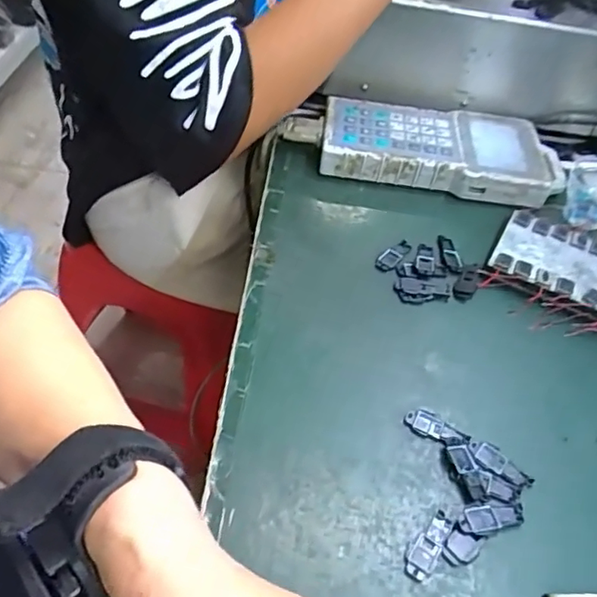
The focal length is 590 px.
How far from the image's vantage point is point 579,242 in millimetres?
477

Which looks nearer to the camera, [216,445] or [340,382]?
[216,445]

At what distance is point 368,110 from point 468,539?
385mm

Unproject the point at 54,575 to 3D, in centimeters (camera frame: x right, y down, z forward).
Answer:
(-9.0, 10.2, 21.7)

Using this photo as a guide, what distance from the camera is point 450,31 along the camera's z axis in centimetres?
52.4

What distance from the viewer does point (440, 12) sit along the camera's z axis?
0.52 meters

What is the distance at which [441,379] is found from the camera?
394 mm

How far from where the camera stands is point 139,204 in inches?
27.56

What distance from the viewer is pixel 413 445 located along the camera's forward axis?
1.167 feet

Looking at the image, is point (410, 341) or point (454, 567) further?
point (410, 341)

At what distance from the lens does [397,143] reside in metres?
0.53

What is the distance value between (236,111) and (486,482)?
1.109ft

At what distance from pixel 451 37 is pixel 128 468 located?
18.70 inches

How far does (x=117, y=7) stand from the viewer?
0.46m

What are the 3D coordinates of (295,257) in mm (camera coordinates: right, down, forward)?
(-3, -31, 452)

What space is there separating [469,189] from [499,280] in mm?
107

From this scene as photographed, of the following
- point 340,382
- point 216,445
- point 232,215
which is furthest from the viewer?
point 232,215

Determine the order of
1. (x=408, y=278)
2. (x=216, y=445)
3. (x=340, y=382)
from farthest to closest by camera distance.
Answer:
(x=408, y=278)
(x=340, y=382)
(x=216, y=445)

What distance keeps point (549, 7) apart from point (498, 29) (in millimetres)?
67

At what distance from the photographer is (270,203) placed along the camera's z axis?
0.50 metres

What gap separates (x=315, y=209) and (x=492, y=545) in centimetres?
28.7

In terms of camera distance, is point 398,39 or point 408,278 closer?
point 408,278

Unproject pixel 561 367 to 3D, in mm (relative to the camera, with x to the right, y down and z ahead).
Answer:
(184, 49, 411)
